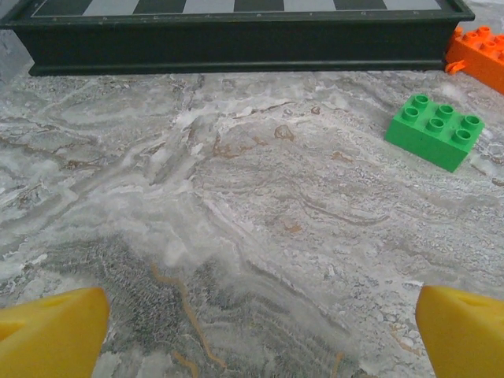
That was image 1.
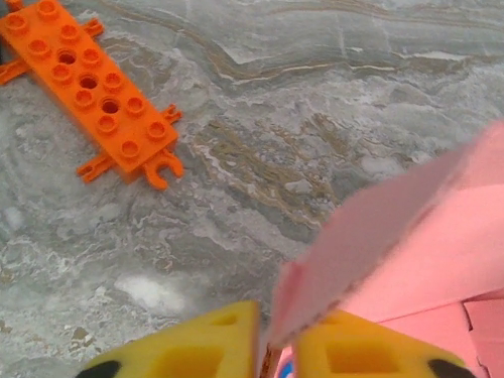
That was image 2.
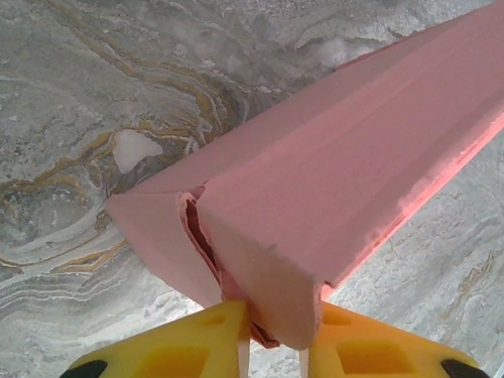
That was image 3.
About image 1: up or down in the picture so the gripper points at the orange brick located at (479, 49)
Seen from the hand camera, aiming at the orange brick located at (479, 49) calls for a shift up.
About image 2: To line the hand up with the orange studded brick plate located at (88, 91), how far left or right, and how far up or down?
For a straight-on approach to the orange studded brick plate located at (88, 91), shift the end effector 8.6cm left and 2.8cm up.
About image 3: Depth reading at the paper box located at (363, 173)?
The distance between the lens and the paper box located at (363, 173) is 8.9cm.
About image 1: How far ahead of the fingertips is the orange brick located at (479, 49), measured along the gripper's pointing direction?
Ignoring sideways offset, the orange brick located at (479, 49) is ahead of the fingertips along the gripper's pointing direction by 19.8cm.
